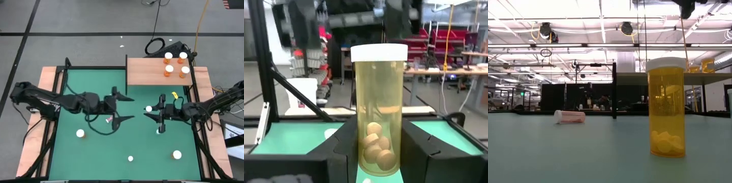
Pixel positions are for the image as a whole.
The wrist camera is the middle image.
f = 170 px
The z-distance from the camera to the orange medicine bottle at (379, 116) is 3.0 inches.
The z-distance from the camera to point (386, 89) is 2.8 inches.
The z-distance from the camera to point (335, 68) is 176.9 inches.
The z-distance from the camera to point (256, 99) is 125.7 inches.
